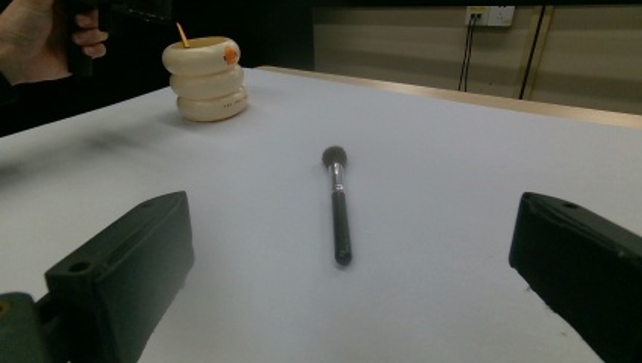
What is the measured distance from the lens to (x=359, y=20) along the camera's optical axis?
1.605 metres

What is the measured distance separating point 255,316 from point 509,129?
1.119ft

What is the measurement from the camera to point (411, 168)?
1.050 ft

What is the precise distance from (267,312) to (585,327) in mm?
164

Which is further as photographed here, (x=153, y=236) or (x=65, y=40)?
(x=65, y=40)

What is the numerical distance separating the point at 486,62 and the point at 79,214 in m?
1.513

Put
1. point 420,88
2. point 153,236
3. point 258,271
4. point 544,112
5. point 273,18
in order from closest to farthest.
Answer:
point 153,236
point 258,271
point 544,112
point 420,88
point 273,18

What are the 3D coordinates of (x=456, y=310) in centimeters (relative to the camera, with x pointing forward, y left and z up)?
(18.9, -7.9, -7.5)

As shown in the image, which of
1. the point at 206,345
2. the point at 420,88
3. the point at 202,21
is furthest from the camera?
the point at 202,21

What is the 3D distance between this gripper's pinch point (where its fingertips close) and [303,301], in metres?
0.115

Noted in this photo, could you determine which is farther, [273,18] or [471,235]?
[273,18]

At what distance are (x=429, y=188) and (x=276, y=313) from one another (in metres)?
0.171

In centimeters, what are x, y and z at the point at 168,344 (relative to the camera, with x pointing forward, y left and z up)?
(18.7, 8.7, -9.4)

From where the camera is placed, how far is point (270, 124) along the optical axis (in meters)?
0.437

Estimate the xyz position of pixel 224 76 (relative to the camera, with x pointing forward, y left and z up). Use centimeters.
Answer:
(43.7, 12.7, 14.0)

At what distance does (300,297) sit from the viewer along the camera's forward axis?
0.206 meters

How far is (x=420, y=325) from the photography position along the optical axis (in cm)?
18.3

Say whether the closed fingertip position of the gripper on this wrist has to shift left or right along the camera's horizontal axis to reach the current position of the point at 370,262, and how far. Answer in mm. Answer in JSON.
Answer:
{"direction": "right", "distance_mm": 25}

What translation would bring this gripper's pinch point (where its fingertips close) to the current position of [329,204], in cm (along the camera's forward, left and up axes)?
(17.1, 0.1, -1.4)

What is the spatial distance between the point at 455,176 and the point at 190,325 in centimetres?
24.7

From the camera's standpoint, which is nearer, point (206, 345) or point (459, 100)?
point (206, 345)

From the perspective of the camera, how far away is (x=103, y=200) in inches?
12.50

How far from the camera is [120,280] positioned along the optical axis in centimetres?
6.1

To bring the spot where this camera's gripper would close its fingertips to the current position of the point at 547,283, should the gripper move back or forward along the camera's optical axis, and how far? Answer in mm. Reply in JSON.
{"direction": "back", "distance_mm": 33}

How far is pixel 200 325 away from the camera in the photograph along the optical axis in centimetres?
19.5

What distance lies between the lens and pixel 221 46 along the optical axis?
0.422 m

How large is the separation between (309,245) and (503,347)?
0.133 metres
